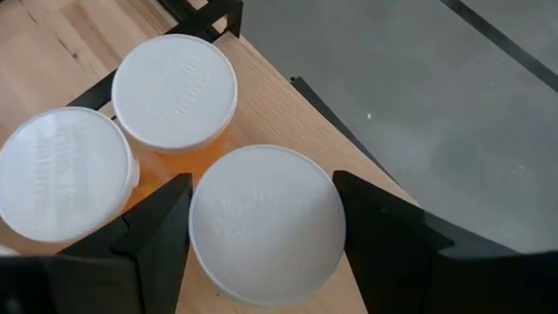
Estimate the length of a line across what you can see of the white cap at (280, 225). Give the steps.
Physical span ≈ 4.4 cm
Endpoints: (189, 225), (345, 225)
Span in pixels = 345 − 189 = 156 px
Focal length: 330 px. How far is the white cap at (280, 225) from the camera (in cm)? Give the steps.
Depth = focal length × physical span ÷ span in pixels = 330 × 4.4 ÷ 156 = 9.3 cm
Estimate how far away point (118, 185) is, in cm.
10.4
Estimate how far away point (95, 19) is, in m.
0.37
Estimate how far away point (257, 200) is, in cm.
9.5
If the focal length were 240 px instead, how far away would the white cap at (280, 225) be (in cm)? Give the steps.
Depth = focal length × physical span ÷ span in pixels = 240 × 4.4 ÷ 156 = 6.8 cm
